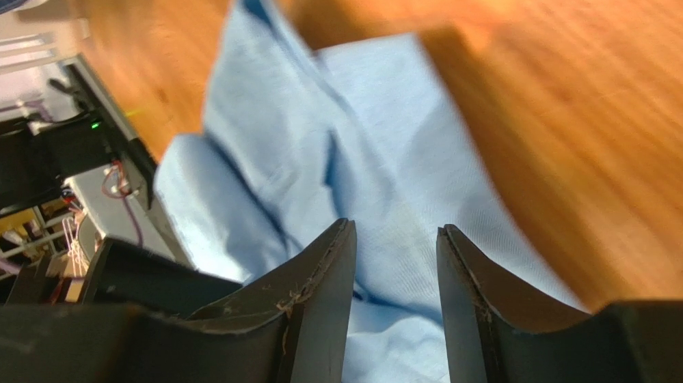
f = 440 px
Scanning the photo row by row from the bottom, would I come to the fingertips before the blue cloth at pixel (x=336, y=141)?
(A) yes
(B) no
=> A
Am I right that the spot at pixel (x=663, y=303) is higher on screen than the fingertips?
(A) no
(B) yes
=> A
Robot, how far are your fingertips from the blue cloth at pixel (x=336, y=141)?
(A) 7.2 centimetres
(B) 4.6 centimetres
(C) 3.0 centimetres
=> A
